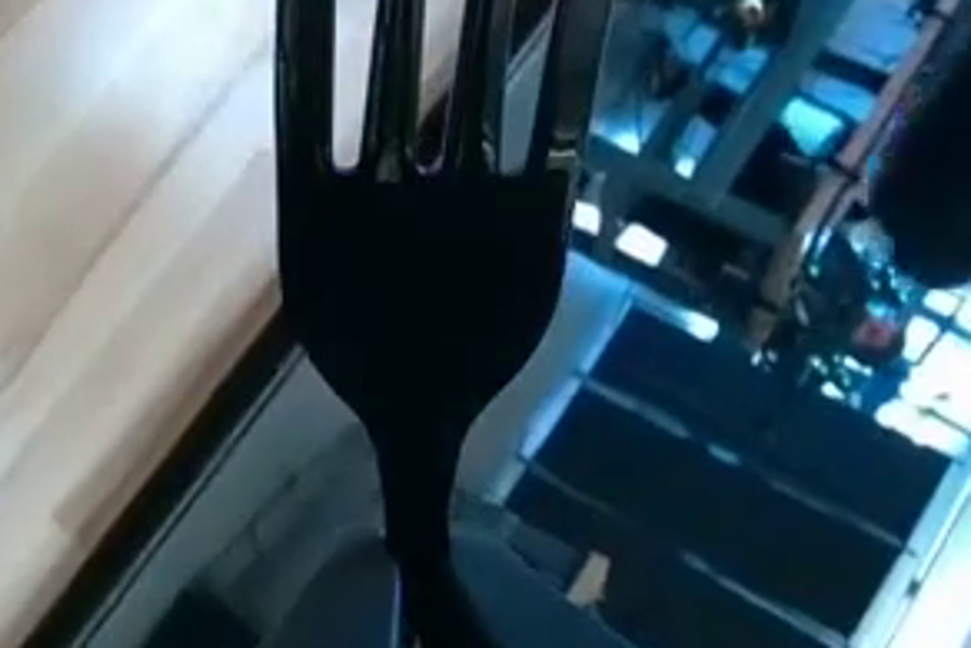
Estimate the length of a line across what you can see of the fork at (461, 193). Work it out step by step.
True span ≈ 2.6 cm
Edges: (280, 183), (569, 200)
Apparent span = sqrt((569 - 280)^2 + (200 - 183)^2) = 289 px
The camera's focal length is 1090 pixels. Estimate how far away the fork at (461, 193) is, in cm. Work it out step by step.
Depth = focal length * true span / apparent span = 1090 * 2.6 / 289 = 9.8 cm
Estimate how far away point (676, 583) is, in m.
3.894
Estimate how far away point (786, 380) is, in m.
3.872
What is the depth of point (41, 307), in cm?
36.3
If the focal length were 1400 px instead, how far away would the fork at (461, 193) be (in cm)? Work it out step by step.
Depth = focal length * true span / apparent span = 1400 * 2.6 / 289 = 12.6 cm
